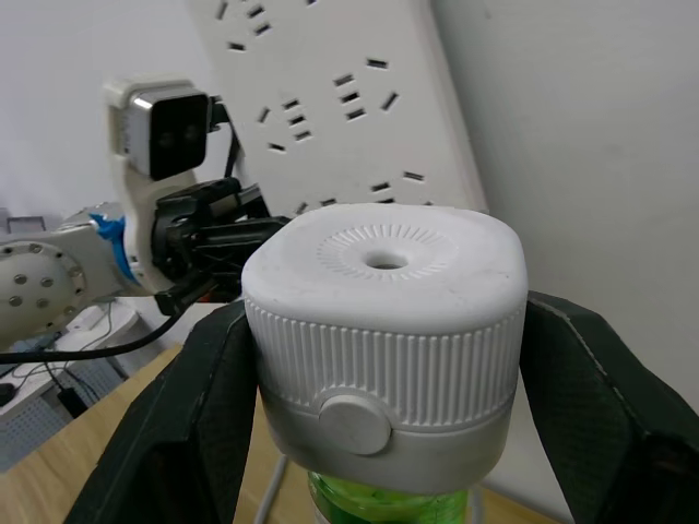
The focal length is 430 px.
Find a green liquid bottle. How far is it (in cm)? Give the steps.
Position in the image: (343, 502)
Opposite edges: (312, 498), (466, 498)
Span in pixels = 466 - 312 = 154 px
Actual span ~ 3.6 cm
Depth = focal length * actual span / span in pixels = 430 * 3.6 / 154 = 10.1 cm
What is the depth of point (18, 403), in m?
0.76
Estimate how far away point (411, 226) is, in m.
0.11
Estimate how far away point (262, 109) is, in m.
0.17
